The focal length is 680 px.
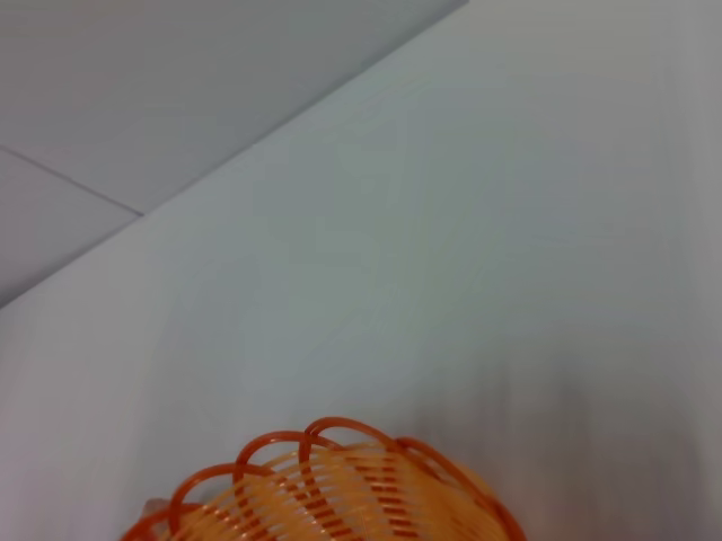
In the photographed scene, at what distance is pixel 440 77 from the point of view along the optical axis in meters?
0.343

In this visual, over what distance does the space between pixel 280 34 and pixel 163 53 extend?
0.069 meters

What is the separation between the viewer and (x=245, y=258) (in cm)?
41.2

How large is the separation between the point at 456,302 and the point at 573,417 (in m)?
0.072

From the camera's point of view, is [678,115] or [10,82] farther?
[10,82]

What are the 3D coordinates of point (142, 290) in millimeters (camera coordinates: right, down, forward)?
(-163, 13, 497)

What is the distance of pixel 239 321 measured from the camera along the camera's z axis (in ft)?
1.277

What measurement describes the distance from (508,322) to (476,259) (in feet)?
0.113

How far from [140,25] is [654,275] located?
0.288 metres

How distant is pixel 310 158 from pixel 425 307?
150 mm

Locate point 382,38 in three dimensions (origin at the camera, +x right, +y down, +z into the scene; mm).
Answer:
(8, -126, 370)

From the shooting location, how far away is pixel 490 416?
0.248 metres

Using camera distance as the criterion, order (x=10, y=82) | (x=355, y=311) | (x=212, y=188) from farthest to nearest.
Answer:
(x=212, y=188)
(x=10, y=82)
(x=355, y=311)

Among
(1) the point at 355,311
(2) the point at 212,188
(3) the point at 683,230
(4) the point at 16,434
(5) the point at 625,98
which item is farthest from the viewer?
(4) the point at 16,434

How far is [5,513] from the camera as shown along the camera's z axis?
52.1cm

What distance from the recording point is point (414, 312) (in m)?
0.294

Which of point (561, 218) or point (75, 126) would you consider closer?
point (561, 218)

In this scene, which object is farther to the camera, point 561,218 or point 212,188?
point 212,188

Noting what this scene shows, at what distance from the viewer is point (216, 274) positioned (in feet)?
1.412

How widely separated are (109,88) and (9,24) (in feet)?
0.205

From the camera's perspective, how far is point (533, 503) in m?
0.224

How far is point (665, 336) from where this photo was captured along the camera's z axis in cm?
21.4

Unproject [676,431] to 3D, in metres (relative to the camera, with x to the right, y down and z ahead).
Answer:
(0.090, 0.047, 0.201)
